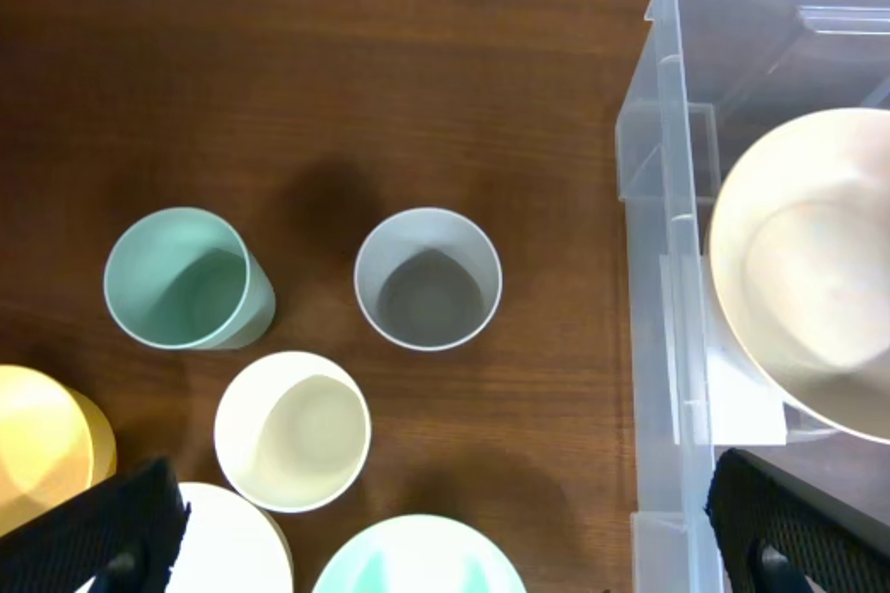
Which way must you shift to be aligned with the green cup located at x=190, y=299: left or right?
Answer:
left
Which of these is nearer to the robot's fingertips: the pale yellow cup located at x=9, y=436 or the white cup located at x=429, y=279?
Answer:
the white cup
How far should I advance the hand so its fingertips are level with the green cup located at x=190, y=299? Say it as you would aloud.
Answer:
two hundred fifty millimetres
